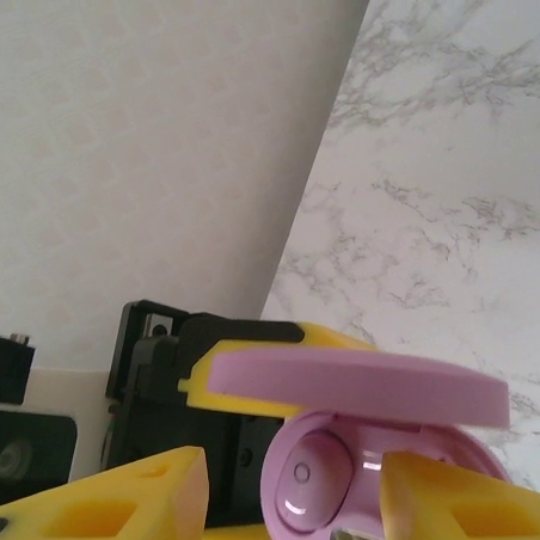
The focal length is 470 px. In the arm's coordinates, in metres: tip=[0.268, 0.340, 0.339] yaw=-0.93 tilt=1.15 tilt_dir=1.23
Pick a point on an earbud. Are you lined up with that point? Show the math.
Earbud: pixel (317, 474)
Where the gripper would land if lowered straight down: (354, 471)
Error right in the picture ~ -0.009 m
Error up in the picture ~ 0.000 m
Picture right, in the arm's axes = (cos(yaw), sin(yaw)) = (cos(-0.93), sin(-0.93)) = (0.598, -0.802)
Picture up, in the arm's axes = (-sin(yaw), cos(yaw)) = (0.802, 0.598)
Move = error right * picture right + error up * picture up = -0.009 * (0.598, -0.802) + 0.000 * (0.802, 0.598) = (-0.005, 0.007) m
Target = tip + move = (0.268, 0.340) + (-0.005, 0.007) = (0.263, 0.347) m
Distance to move = sqrt((-0.005)**2 + 0.007**2) = 0.009 m
Lined up (within 0.02 m)? 0.009 < 0.02, so yes
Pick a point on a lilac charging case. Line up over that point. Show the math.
Lilac charging case: pixel (372, 403)
Where the gripper would land if lowered straight down: (354, 471)
Error right in the picture ~ 0.029 m
Error up in the picture ~ 0.009 m
Picture right, in the arm's axes = (cos(yaw), sin(yaw)) = (cos(-0.93), sin(-0.93)) = (0.598, -0.802)
Picture up, in the arm's axes = (-sin(yaw), cos(yaw)) = (0.802, 0.598)
Move = error right * picture right + error up * picture up = 0.029 * (0.598, -0.802) + 0.009 * (0.802, 0.598) = (0.025, -0.018) m
Target = tip + move = (0.268, 0.340) + (0.025, -0.018) = (0.293, 0.322) m
Distance to move = sqrt(0.025**2 + (-0.018)**2) = 0.031 m
Lined up already (within 0.02 m)? 0.031 >= 0.02, so no
